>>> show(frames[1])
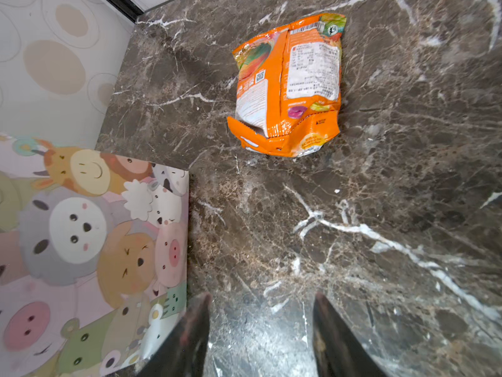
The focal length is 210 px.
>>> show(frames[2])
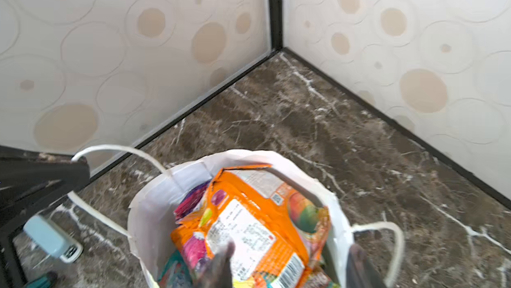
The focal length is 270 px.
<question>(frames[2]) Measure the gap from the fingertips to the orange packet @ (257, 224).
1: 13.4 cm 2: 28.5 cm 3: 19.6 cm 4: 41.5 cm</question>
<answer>3: 19.6 cm</answer>
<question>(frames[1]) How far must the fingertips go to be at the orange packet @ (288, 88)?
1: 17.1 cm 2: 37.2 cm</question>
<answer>1: 17.1 cm</answer>
